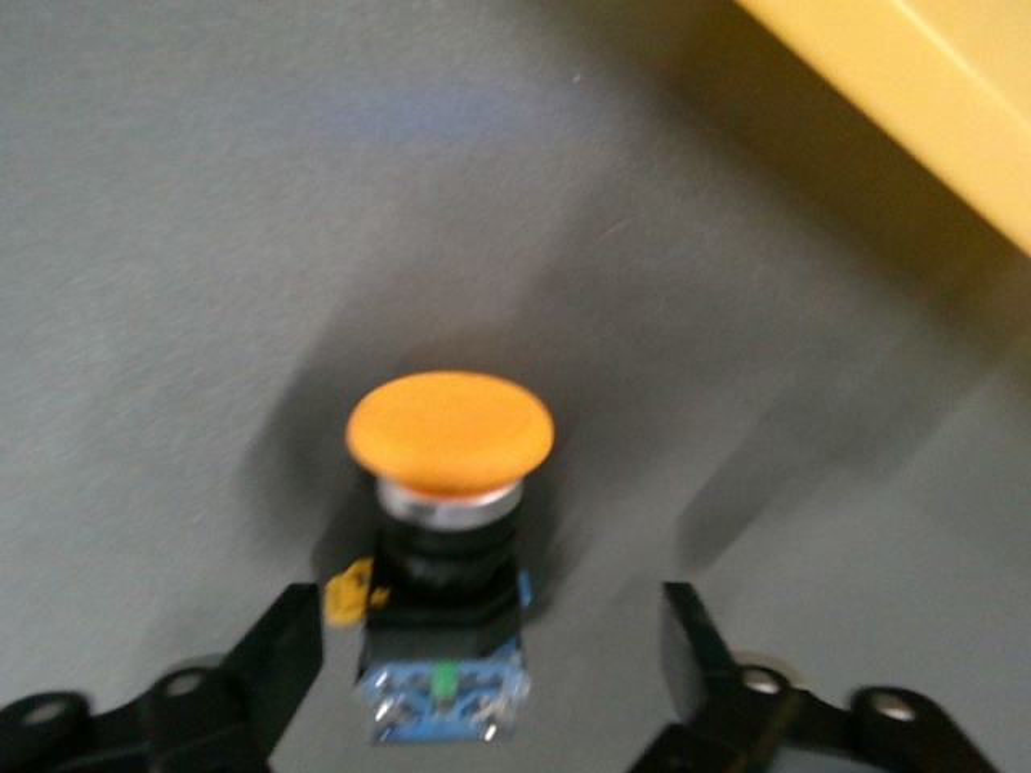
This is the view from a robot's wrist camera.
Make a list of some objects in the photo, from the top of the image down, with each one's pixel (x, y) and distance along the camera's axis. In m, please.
- yellow bin: [949, 81], 0.097 m
- orange push button switch: [447, 434], 0.117 m

